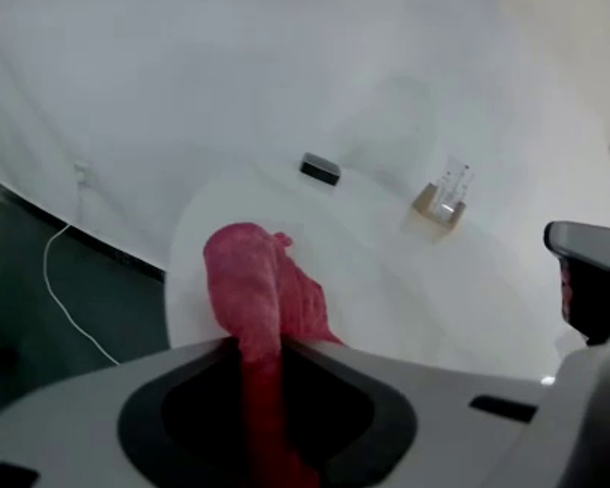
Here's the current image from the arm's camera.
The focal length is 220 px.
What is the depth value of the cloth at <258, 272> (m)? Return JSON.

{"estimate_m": 0.107}

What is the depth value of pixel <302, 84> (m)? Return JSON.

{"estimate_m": 0.429}

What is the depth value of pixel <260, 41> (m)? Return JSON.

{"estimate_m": 0.367}

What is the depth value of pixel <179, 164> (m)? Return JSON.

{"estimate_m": 0.540}

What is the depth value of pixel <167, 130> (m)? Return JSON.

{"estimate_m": 0.479}

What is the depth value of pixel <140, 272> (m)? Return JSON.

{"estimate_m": 0.822}

